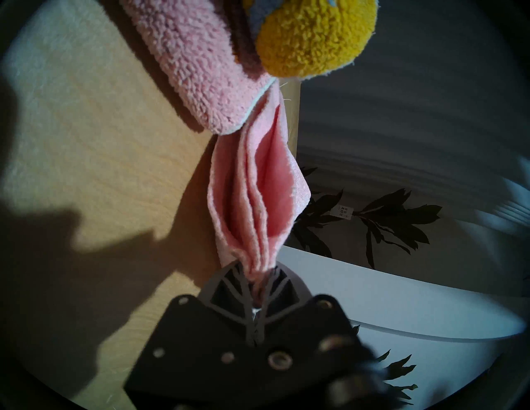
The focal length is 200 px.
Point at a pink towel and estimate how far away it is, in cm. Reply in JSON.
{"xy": [210, 63], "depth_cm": 6.5}
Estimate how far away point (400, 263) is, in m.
1.178
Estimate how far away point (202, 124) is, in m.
0.092
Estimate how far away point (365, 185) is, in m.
1.294
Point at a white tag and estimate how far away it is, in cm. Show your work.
Pixel: (341, 211)
Edge pixels: (331, 208), (352, 214)
Span in the image = √((352 - 331)² + (214 - 208)²) = 22 px
Actual span ≈ 12.4 cm
Depth = focal length · actual span / span in the image = 200 · 12.4 / 22 = 112.7 cm
